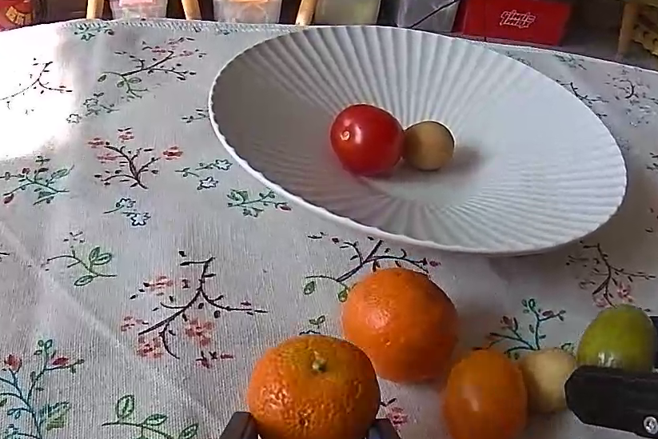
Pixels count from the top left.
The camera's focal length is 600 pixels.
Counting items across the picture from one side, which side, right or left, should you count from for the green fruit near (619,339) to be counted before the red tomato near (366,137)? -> right
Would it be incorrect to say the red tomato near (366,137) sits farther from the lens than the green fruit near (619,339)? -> no
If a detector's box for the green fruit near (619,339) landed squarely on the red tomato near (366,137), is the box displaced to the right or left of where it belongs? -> left
